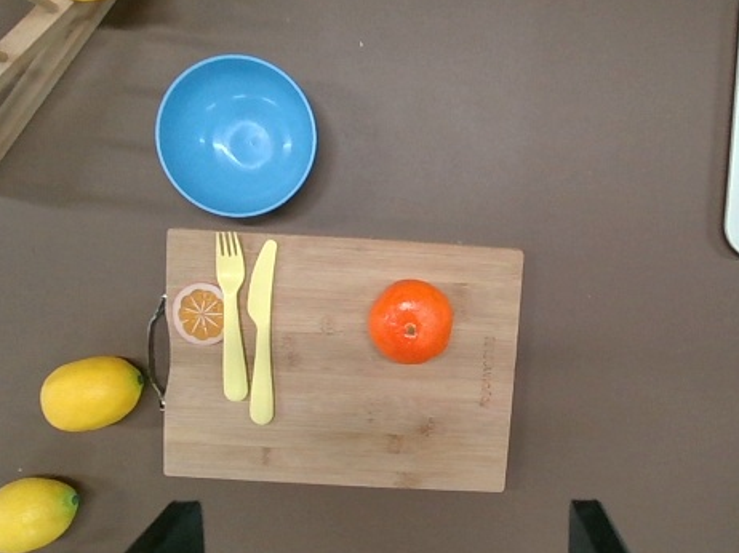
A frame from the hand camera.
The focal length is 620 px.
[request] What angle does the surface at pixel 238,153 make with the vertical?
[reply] 85°
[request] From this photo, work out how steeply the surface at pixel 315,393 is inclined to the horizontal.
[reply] 1°
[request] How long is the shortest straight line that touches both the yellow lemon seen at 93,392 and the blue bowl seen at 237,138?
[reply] 157 mm
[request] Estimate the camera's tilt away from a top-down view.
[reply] 6°
